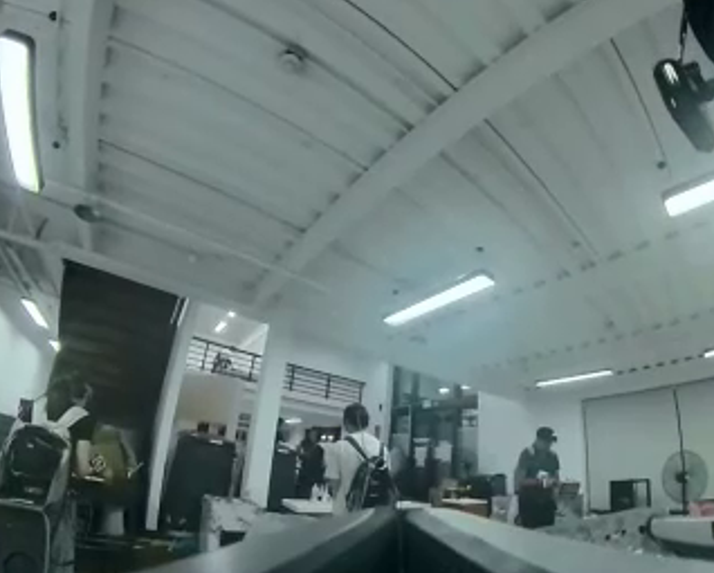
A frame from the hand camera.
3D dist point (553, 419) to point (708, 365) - 9 feet.
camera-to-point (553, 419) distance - 17 feet.
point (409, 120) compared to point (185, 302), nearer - Point (409, 120).
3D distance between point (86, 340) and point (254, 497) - 9 feet.
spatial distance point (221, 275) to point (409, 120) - 8 feet.
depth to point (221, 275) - 12 feet.
